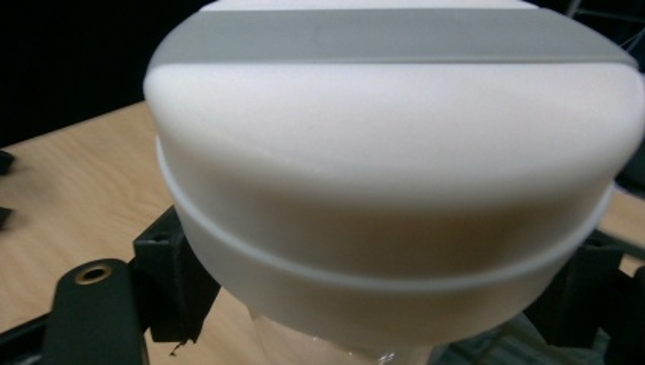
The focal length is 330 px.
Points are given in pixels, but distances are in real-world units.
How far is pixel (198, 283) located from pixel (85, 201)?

Estimated: 33.3 centimetres.

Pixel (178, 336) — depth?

Somewhere near 7.2 centimetres.

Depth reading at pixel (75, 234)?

Roughly 29.5 centimetres.

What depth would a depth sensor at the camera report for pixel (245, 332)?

Pixel (245, 332) sits about 23.2 centimetres away.

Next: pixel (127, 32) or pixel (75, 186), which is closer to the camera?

Looks like pixel (75, 186).

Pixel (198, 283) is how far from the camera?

Its depth is about 7.6 centimetres.

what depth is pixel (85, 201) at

Approximately 33.3 centimetres.

